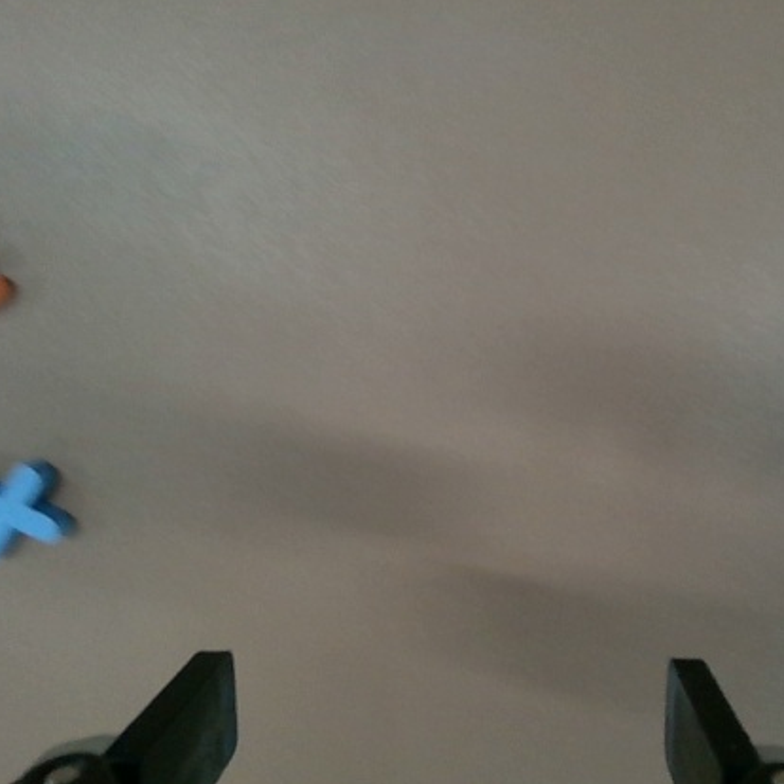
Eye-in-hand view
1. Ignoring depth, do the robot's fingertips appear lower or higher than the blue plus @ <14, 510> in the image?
lower
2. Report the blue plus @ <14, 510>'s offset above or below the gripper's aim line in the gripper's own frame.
up: 2.6 centimeters
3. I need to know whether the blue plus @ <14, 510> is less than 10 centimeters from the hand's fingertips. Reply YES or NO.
NO
